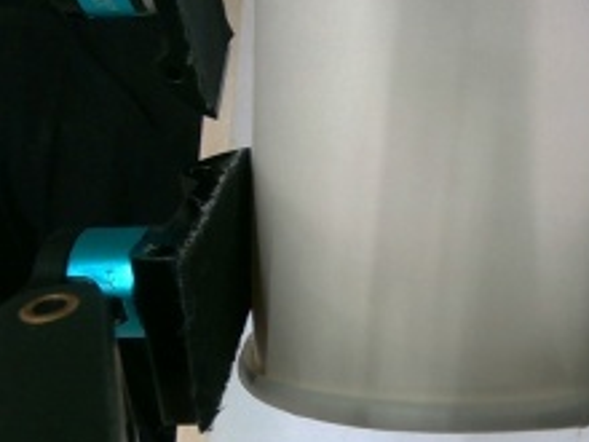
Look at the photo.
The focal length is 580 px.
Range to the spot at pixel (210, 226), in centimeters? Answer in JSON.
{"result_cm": 8.1}

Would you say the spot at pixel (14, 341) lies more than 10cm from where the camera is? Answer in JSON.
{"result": false}

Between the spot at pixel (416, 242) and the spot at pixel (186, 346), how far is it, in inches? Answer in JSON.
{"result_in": 1.3}

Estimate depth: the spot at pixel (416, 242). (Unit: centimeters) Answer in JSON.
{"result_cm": 7.6}

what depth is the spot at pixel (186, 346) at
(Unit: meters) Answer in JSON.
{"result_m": 0.077}

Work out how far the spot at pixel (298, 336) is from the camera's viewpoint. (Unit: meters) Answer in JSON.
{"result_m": 0.082}

